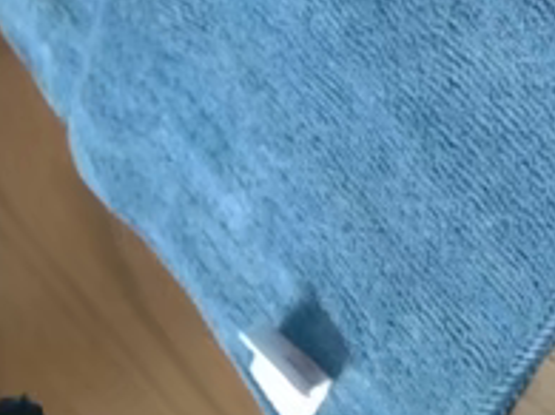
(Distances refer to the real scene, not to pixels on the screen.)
the point at (217, 15)–the point at (280, 413) distance ... 10 cm
the point at (61, 95) camera range ... 28 cm
distance camera to the point at (280, 413) ... 24 cm
